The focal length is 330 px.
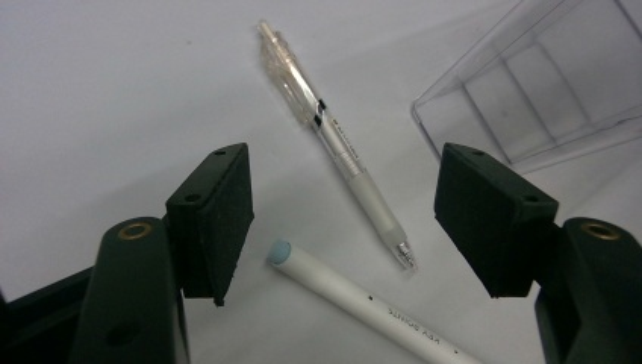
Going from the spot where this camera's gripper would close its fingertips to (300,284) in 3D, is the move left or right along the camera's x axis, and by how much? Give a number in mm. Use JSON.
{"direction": "left", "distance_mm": 19}

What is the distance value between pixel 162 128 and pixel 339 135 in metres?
0.09

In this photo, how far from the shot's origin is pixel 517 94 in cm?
21.6

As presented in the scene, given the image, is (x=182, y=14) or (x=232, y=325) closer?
(x=232, y=325)

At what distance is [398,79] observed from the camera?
196 millimetres

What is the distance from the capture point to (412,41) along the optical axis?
20.5cm

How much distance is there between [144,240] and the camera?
7.0cm

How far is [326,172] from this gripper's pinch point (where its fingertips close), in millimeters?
59

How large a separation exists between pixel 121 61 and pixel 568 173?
0.27 metres

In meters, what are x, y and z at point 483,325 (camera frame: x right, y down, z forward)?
(0.084, 0.074, 0.169)

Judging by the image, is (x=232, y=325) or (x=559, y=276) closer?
(x=559, y=276)

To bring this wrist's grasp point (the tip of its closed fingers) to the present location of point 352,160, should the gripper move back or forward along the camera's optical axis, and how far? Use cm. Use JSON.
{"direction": "forward", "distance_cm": 5.5}

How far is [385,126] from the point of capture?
18.5 cm

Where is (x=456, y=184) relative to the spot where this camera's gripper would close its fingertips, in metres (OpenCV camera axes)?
(0.031, -0.001, -0.013)

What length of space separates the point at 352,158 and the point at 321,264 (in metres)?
0.06

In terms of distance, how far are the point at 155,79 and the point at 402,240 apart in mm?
145

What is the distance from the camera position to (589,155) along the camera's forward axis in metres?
0.22

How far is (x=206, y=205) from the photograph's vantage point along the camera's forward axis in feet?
0.25

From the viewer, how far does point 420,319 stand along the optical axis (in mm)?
162

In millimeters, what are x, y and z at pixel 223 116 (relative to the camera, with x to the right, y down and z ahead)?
(-49, -33, 164)

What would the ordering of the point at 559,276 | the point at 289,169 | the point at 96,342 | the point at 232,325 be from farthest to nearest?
the point at 289,169, the point at 232,325, the point at 559,276, the point at 96,342

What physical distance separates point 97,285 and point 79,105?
5.04 inches

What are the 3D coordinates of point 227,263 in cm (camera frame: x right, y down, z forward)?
(-2.5, 2.1, 8.7)

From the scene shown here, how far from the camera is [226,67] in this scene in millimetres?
171

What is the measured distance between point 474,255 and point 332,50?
0.467ft

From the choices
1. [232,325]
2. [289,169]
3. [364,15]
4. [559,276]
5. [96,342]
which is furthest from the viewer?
[364,15]
